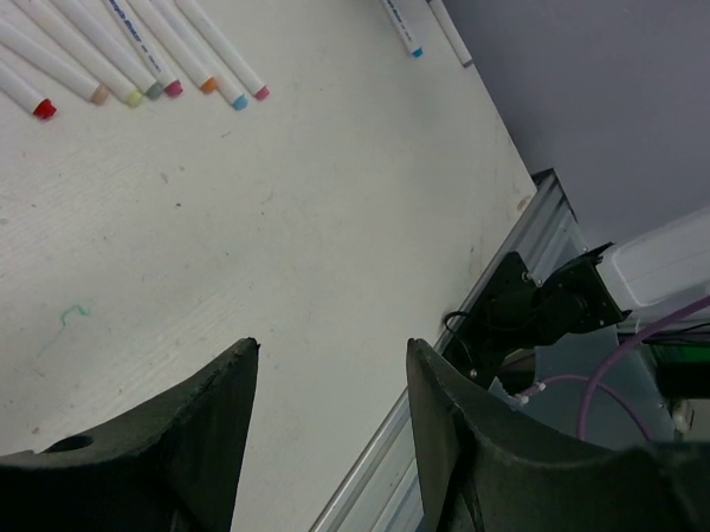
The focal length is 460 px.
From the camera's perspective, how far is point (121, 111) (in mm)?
309

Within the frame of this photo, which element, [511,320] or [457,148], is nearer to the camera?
[511,320]

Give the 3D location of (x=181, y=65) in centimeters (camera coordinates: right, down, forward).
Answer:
(-12.9, -14.9, 34.2)

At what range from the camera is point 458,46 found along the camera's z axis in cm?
58.5

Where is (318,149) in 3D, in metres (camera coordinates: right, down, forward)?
(-0.032, -0.105, 0.414)

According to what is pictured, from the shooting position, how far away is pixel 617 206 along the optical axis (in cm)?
66.9

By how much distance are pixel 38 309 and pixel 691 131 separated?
2.285 feet

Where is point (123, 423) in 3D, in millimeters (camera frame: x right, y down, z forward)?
(-40, 27, 80)

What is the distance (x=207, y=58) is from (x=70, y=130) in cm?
11.7

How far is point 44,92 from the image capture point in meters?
0.28

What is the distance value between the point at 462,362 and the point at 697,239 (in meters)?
0.24

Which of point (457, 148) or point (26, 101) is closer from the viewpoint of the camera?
point (26, 101)

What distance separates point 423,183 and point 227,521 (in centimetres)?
43.4

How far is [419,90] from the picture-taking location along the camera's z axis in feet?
1.73

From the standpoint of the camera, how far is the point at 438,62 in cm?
55.9

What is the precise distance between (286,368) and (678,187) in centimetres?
57.8

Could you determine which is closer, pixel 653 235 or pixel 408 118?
pixel 653 235

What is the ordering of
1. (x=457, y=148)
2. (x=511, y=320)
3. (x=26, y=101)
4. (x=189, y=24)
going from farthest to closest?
(x=457, y=148), (x=511, y=320), (x=189, y=24), (x=26, y=101)

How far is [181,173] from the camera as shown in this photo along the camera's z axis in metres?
0.33

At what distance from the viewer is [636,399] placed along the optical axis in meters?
0.76

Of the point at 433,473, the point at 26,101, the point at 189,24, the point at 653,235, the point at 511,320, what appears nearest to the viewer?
the point at 433,473

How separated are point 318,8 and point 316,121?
120mm

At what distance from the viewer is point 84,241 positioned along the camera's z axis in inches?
11.13
